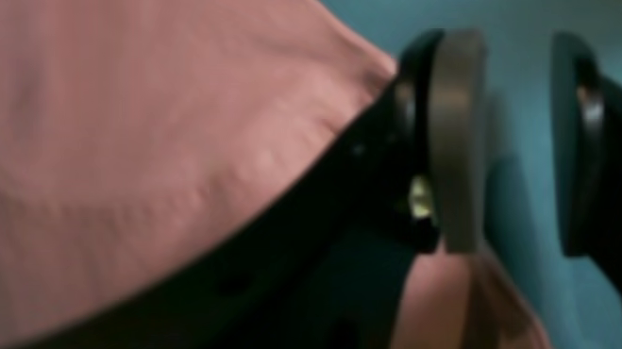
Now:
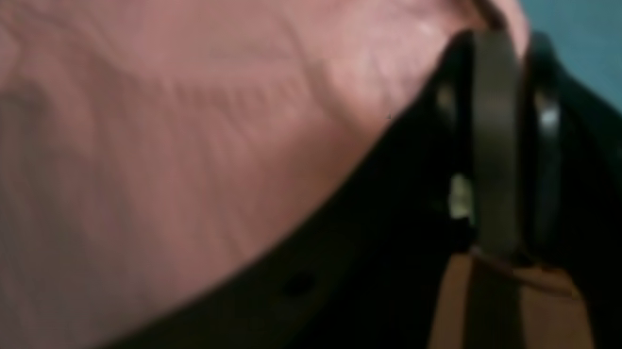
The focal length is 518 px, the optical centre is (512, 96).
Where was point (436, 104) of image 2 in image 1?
on the gripper
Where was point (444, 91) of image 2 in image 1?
on the gripper
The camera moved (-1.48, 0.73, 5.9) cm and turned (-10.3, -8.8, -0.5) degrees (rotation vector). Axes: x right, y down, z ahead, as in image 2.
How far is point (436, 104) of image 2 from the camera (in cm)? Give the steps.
In image 1: it moves with the camera, so can't triangulate
Depth by eye ≈ 9.0 cm
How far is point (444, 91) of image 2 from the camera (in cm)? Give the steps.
In image 1: it moves with the camera, so can't triangulate
Depth by eye ≈ 9.1 cm
